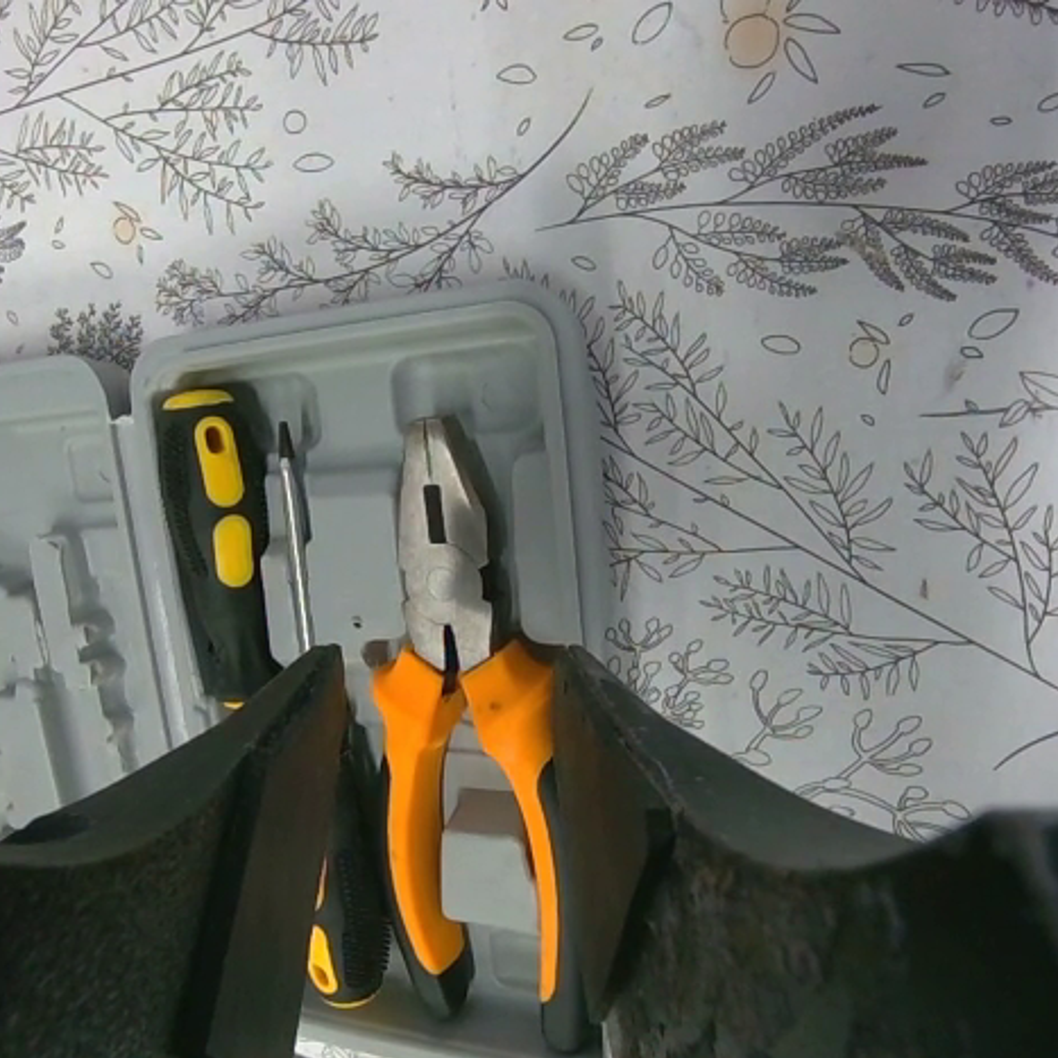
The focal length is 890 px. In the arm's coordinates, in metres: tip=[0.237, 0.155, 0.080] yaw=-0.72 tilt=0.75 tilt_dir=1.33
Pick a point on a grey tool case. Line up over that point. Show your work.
Grey tool case: pixel (26, 673)
Where the gripper would land: (550, 585)
Offset right in the picture ≈ -0.174 m
Offset up in the picture ≈ -0.047 m
Picture right, in the arm's axes = (cos(yaw), sin(yaw)) = (cos(-0.72), sin(-0.72)) = (0.752, -0.659)
Picture up, in the arm's axes = (-sin(yaw), cos(yaw)) = (0.659, 0.752)
Move = offset right × picture right + offset up × picture up = -0.174 × (0.752, -0.659) + (-0.047) × (0.659, 0.752) = (-0.162, 0.079) m
New position = tip + move = (0.237, 0.155) + (-0.162, 0.079) = (0.075, 0.234) m
Distance to move = √((-0.162)² + 0.079²) = 0.180 m
Lined up before the move (within 0.02 m)? 0.180 ≥ 0.02, so no
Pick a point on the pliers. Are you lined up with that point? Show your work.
Pliers: pixel (449, 669)
Where the gripper would land: (550, 585)
Offset right in the picture ≈ -0.024 m
Offset up in the picture ≈ -0.023 m
Picture right, in the arm's axes = (cos(yaw), sin(yaw)) = (cos(-0.72), sin(-0.72)) = (0.752, -0.659)
Picture up, in the arm's axes = (-sin(yaw), cos(yaw)) = (0.659, 0.752)
Move = offset right × picture right + offset up × picture up = -0.024 × (0.752, -0.659) + (-0.023) × (0.659, 0.752) = (-0.033, -0.001) m
New position = tip + move = (0.237, 0.155) + (-0.033, -0.001) = (0.204, 0.154) m
Distance to move = √((-0.033)² + (-0.001)²) = 0.033 m
Lined up (within 0.02 m)? 0.033 ≥ 0.02, so no
